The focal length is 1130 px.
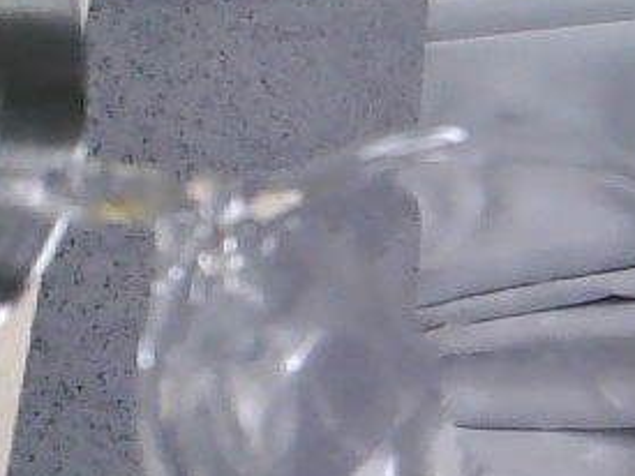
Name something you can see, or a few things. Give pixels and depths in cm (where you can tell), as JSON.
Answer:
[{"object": "thin stream", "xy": [5, 181], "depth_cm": 13.1}, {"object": "beaker", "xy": [509, 449]}]

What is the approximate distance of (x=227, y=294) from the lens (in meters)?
0.073

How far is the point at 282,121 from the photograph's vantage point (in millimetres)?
504

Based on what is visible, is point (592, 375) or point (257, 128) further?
point (257, 128)

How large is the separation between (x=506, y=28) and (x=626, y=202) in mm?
554

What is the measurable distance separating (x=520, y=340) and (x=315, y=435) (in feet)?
0.092

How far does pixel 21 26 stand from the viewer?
13.1cm

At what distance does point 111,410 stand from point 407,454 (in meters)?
0.322

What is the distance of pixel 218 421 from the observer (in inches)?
2.90

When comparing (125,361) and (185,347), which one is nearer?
(185,347)

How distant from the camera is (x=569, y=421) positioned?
0.096 m

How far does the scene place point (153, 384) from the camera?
0.066m

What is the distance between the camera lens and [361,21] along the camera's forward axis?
1.911 ft

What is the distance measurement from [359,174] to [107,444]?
335 mm

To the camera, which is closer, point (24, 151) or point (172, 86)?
point (24, 151)

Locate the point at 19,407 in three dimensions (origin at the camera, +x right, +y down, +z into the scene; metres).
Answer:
(-0.087, 0.050, 0.357)

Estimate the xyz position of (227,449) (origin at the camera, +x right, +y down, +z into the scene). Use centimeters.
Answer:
(-0.6, 1.4, 7.6)

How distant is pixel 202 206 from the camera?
0.073 metres
